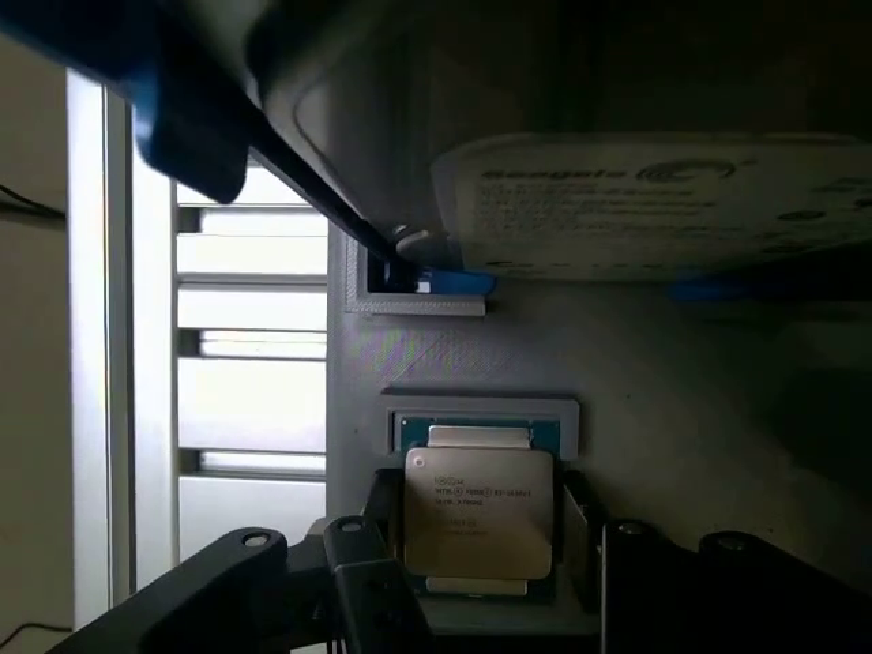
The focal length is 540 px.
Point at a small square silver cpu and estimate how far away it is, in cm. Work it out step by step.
Position in the image: (480, 503)
Edge pixels: (477, 577), (480, 446)
Size in pixels = sqrt((480 - 477)**2 + (577 - 446)**2) = 131 px
Actual size ~ 3.5 cm
Distance = focal length * actual size / size in pixels = 540 * 3.5 / 131 = 14.4 cm
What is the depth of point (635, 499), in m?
0.159
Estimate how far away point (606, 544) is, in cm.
10.1
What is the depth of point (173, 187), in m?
0.169
